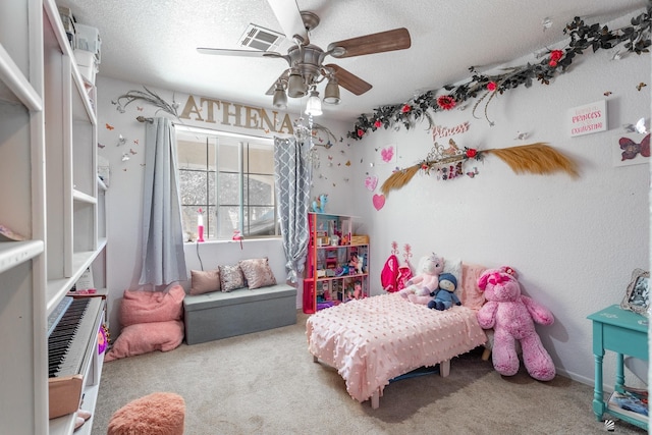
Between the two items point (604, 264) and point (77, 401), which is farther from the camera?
point (604, 264)

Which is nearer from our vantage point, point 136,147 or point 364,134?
point 136,147

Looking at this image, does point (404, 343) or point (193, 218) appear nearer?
point (404, 343)

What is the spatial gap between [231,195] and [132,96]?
52.6 inches

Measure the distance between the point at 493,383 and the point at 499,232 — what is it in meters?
1.18

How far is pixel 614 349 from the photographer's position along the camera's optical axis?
5.74ft

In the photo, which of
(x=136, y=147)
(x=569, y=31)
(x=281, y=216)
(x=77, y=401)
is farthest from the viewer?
(x=281, y=216)

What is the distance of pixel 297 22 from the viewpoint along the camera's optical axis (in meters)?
1.50

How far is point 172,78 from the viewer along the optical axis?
285cm

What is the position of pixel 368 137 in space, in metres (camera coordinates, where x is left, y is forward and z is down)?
(-0.55, 4.05, -1.05)

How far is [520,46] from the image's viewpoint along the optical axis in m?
2.33

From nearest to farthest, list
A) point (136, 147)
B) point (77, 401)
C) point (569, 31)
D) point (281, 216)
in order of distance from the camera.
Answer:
point (77, 401), point (569, 31), point (136, 147), point (281, 216)

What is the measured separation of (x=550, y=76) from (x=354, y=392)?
264 cm

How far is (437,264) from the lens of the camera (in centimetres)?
291

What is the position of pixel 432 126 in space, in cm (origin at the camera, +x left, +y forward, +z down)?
(-111, 321, -94)

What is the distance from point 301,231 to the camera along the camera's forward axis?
376 centimetres

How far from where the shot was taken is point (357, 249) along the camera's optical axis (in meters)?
4.18

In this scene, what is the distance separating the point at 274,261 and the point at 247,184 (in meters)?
0.98

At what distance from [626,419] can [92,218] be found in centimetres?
313

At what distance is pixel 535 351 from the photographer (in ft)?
7.40

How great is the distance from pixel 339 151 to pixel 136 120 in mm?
2359

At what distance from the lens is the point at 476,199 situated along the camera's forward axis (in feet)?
9.29

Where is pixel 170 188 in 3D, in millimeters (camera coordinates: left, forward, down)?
(1547, 3082, -284)
